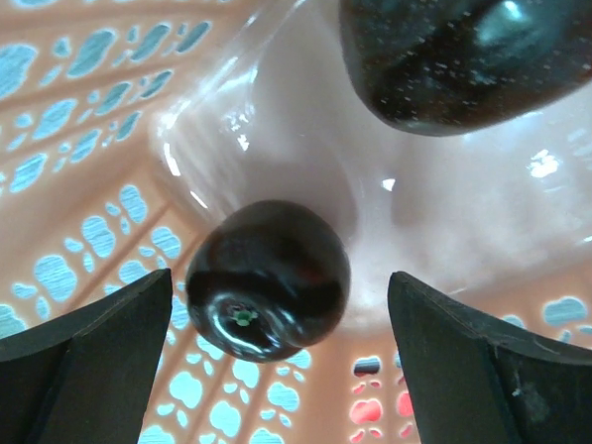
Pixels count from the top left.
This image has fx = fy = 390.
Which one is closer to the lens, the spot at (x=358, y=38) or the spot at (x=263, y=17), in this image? The spot at (x=358, y=38).
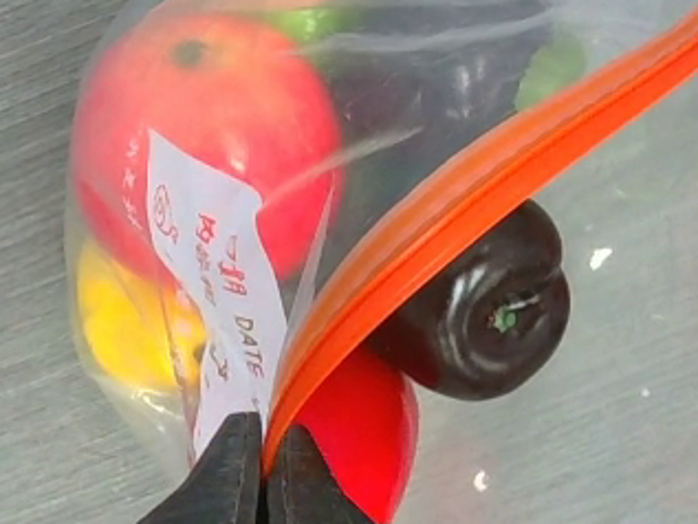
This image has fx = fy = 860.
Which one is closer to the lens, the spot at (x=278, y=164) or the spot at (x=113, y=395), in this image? The spot at (x=278, y=164).
